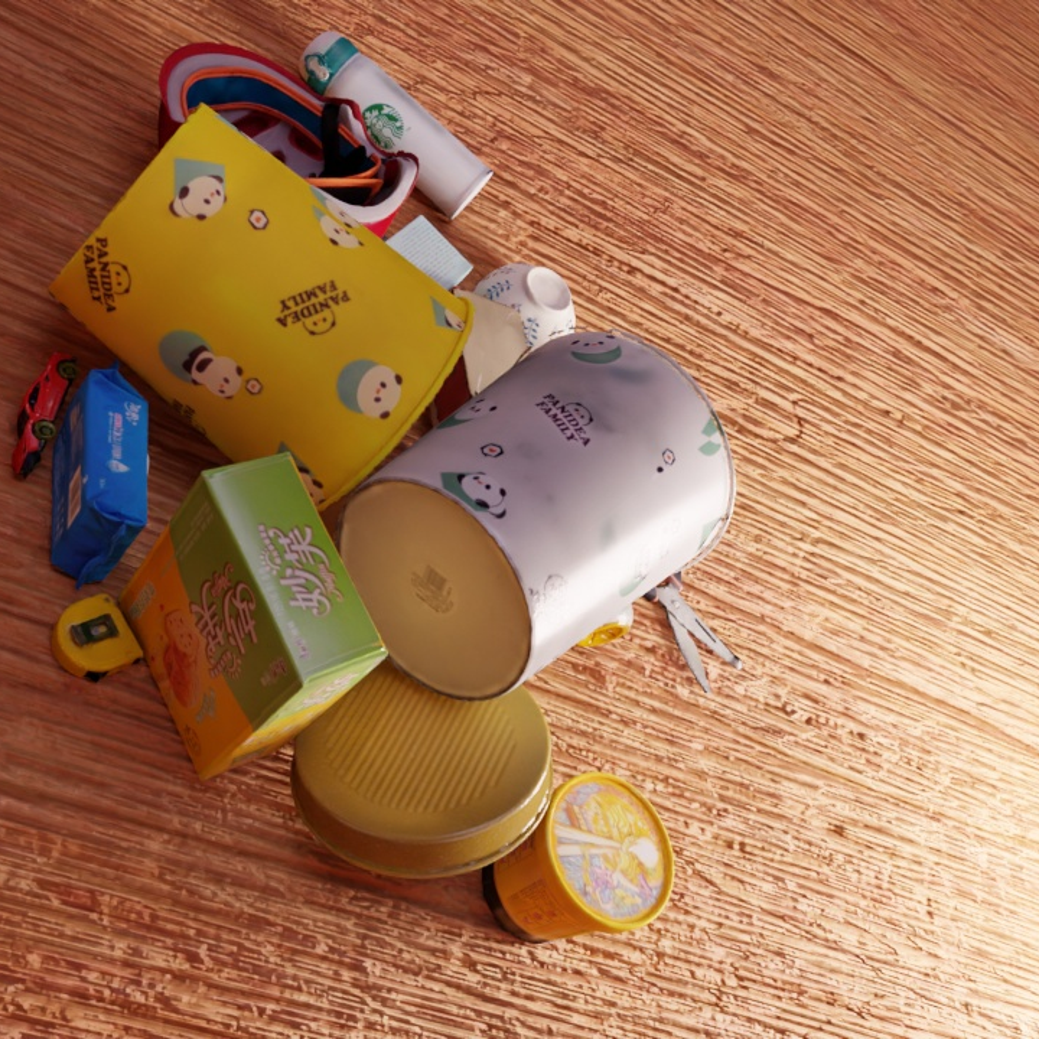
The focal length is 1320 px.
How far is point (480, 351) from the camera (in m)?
1.201
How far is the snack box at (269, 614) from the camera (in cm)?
91.8
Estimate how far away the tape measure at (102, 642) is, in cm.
95.6
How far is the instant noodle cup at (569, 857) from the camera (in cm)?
102.5
